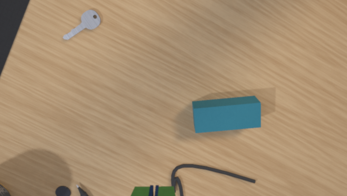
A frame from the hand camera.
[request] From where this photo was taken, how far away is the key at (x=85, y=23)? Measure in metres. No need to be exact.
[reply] Roughly 0.33 metres.
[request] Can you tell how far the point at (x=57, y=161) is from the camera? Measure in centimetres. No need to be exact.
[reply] Approximately 38 centimetres.
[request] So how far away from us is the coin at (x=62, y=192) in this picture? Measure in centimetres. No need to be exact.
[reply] It's about 39 centimetres away.
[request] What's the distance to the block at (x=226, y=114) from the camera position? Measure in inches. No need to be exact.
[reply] It's about 13 inches away.
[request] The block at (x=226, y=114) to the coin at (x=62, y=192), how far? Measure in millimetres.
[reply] That's roughly 228 millimetres.
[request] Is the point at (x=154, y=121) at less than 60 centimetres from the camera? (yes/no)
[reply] Yes.
